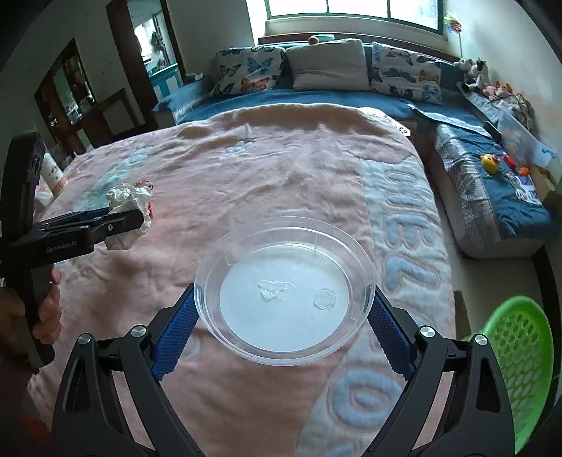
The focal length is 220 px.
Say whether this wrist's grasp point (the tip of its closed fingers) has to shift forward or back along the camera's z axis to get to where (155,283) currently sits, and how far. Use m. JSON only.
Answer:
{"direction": "forward", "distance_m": 0.050}

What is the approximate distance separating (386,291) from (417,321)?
37 millimetres

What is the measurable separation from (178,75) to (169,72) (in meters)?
0.23

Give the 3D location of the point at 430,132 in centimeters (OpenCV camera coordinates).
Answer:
(88.3, -56.4, 98.9)

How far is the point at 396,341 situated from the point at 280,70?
1825 mm

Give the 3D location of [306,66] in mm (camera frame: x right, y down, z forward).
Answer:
(182, -1220, 1312)

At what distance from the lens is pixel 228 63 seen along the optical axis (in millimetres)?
1348

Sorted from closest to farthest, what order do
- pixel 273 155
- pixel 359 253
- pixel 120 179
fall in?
pixel 359 253, pixel 273 155, pixel 120 179

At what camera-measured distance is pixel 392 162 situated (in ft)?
0.81

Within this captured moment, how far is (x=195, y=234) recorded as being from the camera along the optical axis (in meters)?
0.21

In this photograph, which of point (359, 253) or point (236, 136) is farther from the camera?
point (236, 136)

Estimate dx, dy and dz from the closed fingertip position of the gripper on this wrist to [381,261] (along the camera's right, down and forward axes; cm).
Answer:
(8.3, -0.7, 4.0)

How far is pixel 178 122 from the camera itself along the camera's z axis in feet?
4.11

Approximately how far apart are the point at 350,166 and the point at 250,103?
1258 mm

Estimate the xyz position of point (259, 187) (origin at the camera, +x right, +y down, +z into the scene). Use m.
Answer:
(-0.026, -0.044, 0.241)

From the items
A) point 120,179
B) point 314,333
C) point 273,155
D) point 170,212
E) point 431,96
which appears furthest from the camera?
point 431,96

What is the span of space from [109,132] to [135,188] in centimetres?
335.6

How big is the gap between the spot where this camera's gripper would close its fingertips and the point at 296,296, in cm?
1.4

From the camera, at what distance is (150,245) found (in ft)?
0.69

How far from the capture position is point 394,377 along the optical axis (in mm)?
111

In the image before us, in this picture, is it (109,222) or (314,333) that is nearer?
(314,333)

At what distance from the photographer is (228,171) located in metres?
0.27

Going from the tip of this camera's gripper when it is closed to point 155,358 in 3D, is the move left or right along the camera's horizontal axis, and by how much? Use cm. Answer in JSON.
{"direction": "left", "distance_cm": 4.8}

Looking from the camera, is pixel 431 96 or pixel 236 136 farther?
pixel 431 96

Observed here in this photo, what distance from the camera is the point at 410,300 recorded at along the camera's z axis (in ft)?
0.47

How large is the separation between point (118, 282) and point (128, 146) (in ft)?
1.34

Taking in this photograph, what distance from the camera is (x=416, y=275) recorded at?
0.16m
